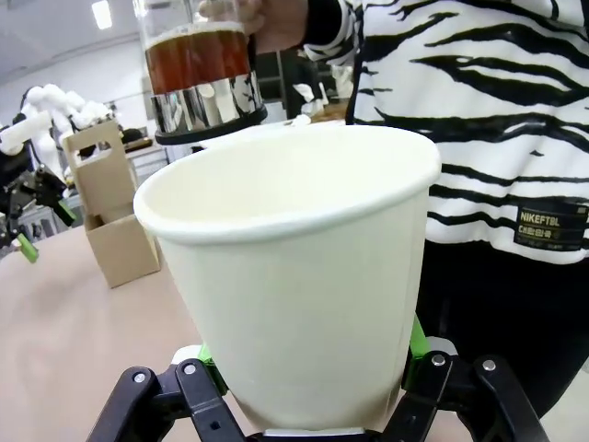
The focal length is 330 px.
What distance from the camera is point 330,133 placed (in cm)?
12.3

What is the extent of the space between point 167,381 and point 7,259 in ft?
2.753

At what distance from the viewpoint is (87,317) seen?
36.8 cm

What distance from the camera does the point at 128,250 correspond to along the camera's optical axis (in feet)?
1.403

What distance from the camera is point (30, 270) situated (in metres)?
0.528

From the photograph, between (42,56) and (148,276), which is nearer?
(148,276)

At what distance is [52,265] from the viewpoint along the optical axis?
534 mm

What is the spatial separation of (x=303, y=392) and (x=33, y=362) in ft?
1.278

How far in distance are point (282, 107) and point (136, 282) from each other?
477.3 cm

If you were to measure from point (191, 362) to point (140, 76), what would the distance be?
20.279 feet

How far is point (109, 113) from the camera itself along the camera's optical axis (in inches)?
74.05

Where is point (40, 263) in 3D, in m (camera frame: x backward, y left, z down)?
(-0.547, 0.525, 0.072)

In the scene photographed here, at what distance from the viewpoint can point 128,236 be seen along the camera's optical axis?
0.420 meters

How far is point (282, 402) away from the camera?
0.087m

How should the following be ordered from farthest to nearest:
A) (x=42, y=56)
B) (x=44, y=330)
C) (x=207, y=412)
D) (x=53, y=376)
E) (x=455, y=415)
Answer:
(x=42, y=56) → (x=44, y=330) → (x=53, y=376) → (x=455, y=415) → (x=207, y=412)

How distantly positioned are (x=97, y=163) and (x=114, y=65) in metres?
5.809

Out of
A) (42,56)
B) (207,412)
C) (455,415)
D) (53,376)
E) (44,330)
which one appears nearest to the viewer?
(207,412)

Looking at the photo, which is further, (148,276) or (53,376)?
(148,276)

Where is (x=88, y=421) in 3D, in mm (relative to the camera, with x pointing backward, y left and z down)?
(-219, 180, 168)

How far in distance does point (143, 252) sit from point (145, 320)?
0.122 metres

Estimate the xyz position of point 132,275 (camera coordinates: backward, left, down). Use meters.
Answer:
(-0.444, 0.234, 0.068)

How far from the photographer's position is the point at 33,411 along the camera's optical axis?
0.220 metres
